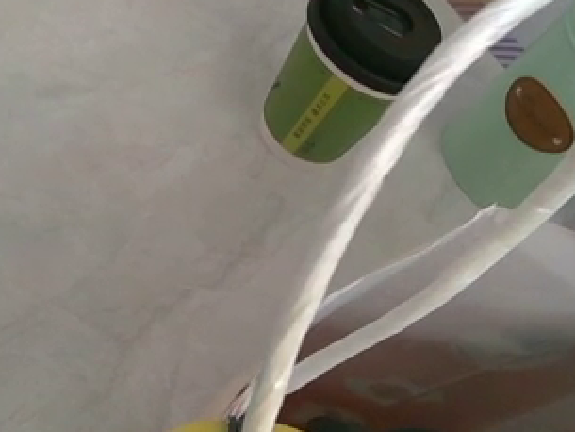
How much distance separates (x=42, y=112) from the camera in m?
0.437

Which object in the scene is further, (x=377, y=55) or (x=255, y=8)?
(x=255, y=8)

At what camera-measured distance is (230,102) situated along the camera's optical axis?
512 millimetres

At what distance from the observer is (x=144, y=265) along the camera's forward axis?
0.416m

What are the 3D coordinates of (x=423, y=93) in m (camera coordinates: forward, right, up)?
(0.063, 0.011, 0.010)

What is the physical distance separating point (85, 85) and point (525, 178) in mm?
312

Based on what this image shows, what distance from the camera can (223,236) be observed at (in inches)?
17.75

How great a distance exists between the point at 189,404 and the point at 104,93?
204mm

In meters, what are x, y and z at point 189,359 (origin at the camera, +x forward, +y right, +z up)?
(0.400, -0.053, -0.077)

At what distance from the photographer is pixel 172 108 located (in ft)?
1.590

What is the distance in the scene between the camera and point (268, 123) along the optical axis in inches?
19.58

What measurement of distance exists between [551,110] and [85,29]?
1.039 feet

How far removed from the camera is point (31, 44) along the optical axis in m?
0.458

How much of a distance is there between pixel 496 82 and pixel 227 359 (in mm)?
293

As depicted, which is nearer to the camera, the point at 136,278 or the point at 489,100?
the point at 136,278

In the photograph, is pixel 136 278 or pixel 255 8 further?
pixel 255 8

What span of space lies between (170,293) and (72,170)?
93 millimetres

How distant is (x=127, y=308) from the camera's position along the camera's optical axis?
0.398 meters

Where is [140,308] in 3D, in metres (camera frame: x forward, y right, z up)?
(0.401, -0.080, -0.050)

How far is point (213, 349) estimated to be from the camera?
0.409 meters
